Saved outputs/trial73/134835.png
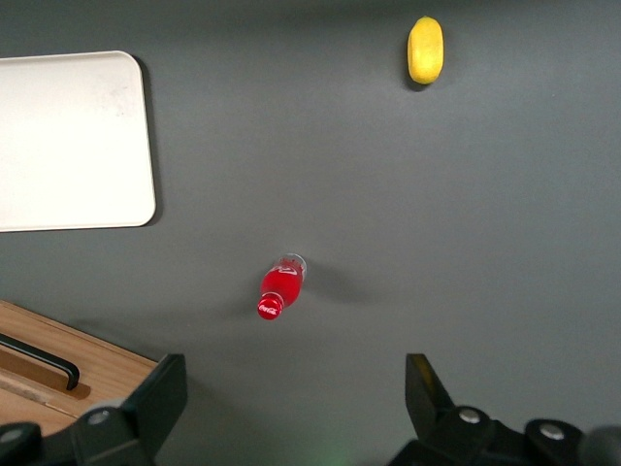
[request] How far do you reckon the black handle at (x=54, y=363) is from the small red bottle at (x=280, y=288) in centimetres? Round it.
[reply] 35
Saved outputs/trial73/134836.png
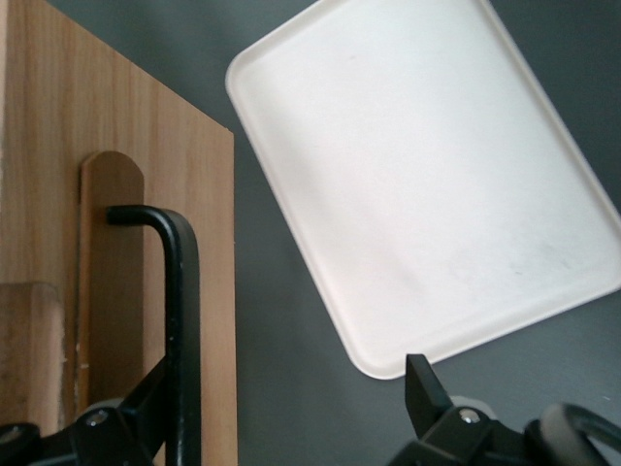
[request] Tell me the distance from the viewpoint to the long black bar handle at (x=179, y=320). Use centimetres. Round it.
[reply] 13
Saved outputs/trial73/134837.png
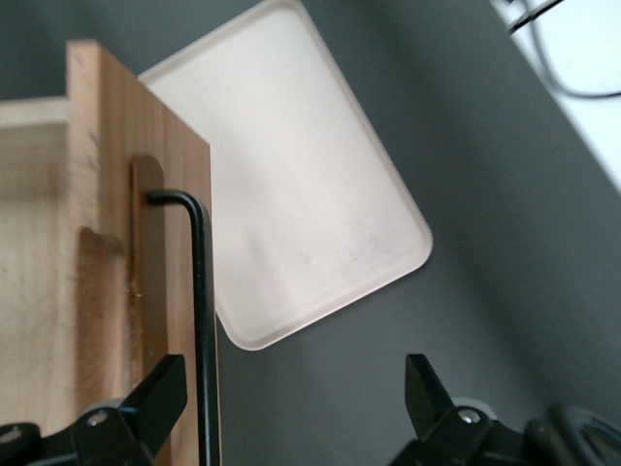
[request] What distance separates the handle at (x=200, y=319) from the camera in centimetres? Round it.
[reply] 18
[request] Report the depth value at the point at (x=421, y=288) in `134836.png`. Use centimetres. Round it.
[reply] 37
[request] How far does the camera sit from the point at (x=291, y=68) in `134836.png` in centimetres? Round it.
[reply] 41
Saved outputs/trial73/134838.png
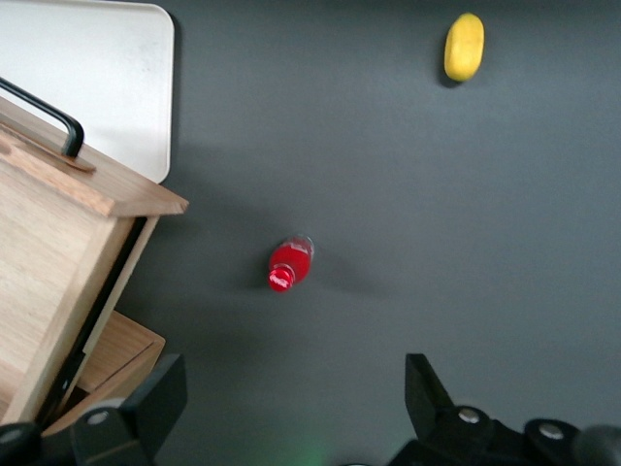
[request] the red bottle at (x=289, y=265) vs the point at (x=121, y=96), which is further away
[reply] point at (x=121, y=96)
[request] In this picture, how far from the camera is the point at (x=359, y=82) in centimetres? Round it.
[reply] 56
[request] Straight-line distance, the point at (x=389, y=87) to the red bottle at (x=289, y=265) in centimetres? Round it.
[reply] 32
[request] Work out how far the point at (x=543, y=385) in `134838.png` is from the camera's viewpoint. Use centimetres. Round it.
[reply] 62
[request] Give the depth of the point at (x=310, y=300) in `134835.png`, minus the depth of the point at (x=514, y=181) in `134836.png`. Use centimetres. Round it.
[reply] 27
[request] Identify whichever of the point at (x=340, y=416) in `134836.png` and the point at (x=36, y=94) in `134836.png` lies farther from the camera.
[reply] point at (x=340, y=416) in `134836.png`
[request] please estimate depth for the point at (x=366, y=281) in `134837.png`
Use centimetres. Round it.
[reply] 45
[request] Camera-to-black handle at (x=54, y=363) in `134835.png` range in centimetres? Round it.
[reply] 53
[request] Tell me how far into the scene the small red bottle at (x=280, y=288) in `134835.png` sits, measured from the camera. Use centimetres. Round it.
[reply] 47
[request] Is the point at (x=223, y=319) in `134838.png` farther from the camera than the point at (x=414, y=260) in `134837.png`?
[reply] yes
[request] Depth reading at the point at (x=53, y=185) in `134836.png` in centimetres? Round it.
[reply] 13
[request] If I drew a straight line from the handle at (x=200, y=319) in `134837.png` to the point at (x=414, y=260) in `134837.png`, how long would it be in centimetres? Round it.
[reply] 32
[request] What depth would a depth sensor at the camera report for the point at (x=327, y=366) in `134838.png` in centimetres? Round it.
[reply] 63
